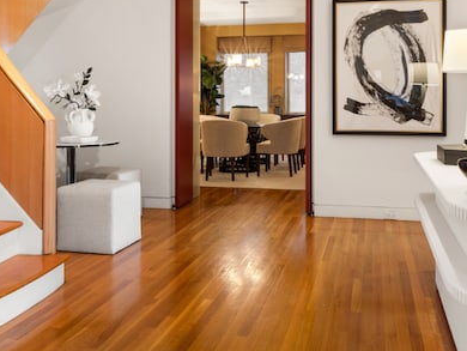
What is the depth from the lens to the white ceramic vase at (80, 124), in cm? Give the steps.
Edges: (65, 119), (95, 119)
True span across the view ≈ 25.7 cm
Span in pixels = 95 - 65 = 30 px
Focal length ≈ 530 px
Distance from the camera = focal length × true span / span in pixels = 530 × 25.7 / 30 = 454.0 cm
